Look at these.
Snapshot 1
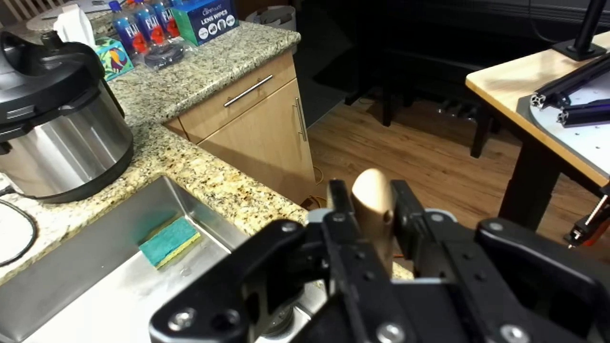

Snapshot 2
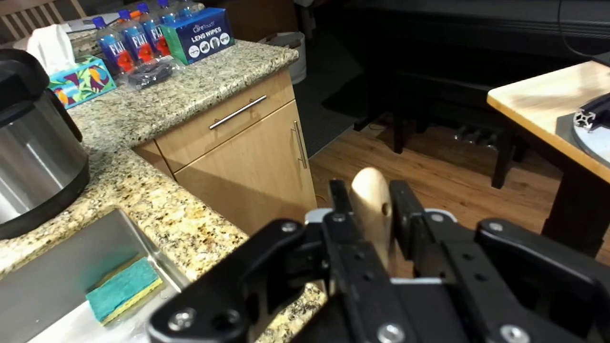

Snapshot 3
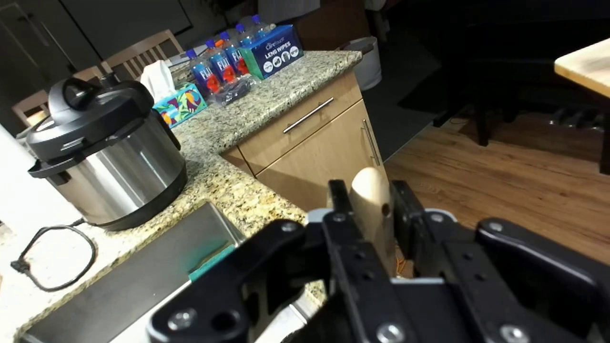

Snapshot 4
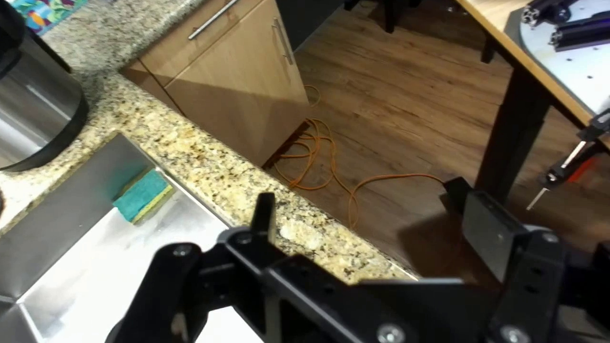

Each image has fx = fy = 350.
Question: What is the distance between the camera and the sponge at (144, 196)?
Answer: 0.76 m.

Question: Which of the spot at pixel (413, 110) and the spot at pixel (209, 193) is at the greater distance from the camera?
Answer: The spot at pixel (413, 110).

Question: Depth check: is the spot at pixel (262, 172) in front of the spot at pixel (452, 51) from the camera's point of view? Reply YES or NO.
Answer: YES.

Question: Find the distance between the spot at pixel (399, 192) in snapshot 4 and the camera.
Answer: 1.40 m.

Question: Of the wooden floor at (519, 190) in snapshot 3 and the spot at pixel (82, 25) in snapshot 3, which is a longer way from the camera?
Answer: The spot at pixel (82, 25) in snapshot 3.

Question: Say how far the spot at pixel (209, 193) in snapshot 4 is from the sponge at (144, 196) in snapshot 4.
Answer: 0.29 m.

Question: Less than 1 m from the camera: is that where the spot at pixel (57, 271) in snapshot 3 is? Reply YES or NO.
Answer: YES.

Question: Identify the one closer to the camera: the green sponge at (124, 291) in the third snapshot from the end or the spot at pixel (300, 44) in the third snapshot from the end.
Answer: The green sponge at (124, 291) in the third snapshot from the end.

